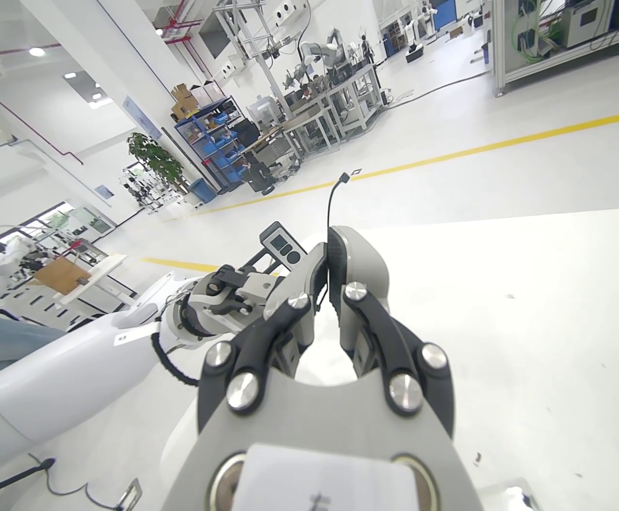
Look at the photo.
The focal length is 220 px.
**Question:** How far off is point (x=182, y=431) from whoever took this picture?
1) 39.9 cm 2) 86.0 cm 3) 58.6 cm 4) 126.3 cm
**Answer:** 1

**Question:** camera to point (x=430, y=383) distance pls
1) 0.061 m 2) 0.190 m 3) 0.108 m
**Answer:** 1

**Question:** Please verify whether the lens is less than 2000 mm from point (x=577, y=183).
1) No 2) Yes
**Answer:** 2

